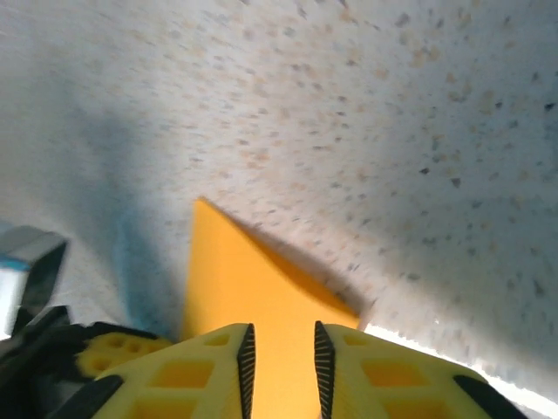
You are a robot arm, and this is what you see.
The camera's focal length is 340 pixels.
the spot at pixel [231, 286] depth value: 6.4 inches.
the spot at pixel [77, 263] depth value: 12.4 inches.
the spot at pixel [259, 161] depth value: 5.3 inches.
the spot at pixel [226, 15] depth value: 5.2 inches.
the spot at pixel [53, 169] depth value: 12.1 inches.
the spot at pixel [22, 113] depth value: 13.4 inches.
